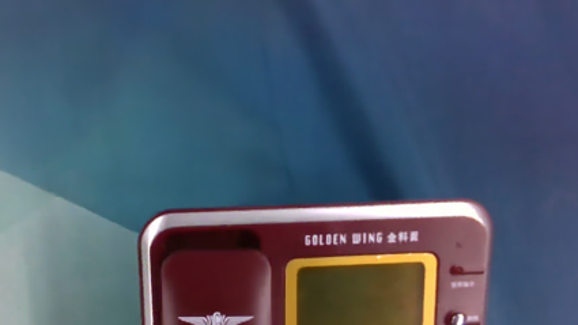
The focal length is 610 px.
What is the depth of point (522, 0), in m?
0.372
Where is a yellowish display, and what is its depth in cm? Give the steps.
Location: (359, 298)
Edge pixels: (287, 321), (433, 321)
Size in the image = 433 − 287 = 146 px
True size ≈ 7.1 cm
Depth = focal length × true size ÷ size in the image = 610 × 7.1 ÷ 146 = 29.7 cm
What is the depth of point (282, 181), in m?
0.355
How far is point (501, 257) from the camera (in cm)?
36.7
